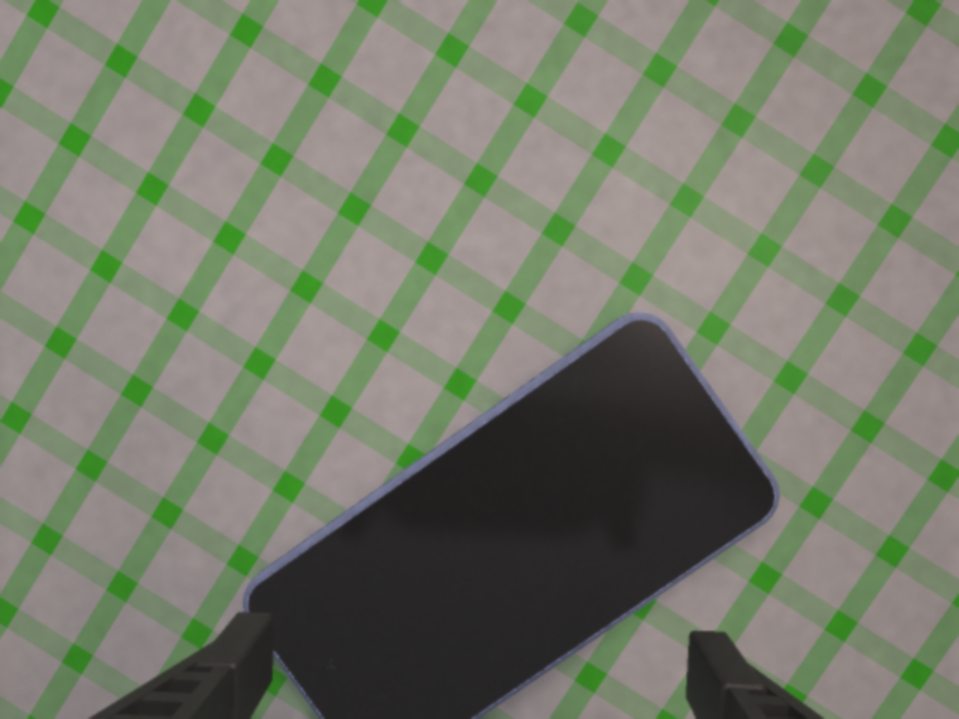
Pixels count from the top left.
<question>teleop check: sideways distance from claw to the spot at 59,327? Roughly is fine.</question>
<answer>5 inches left.</answer>
<question>How close are the fingertips to the phone, distance-wise? Roughly is fine.</question>
<answer>My estimate: 2 inches.</answer>
<question>How big is the sideways gap from the hand to the spot at 390,430, and which way? Roughly is fine.</question>
<answer>Around 1 inch left.</answer>
<question>How should I move, left or right, to get my gripper in line with the spot at 24,427?</question>
<answer>It's left for the spot at 24,427.</answer>
<question>if the hand moves 5 inches straight ahead, does it still fall short of the spot at 390,430
Return a boolean.</question>
<answer>False</answer>
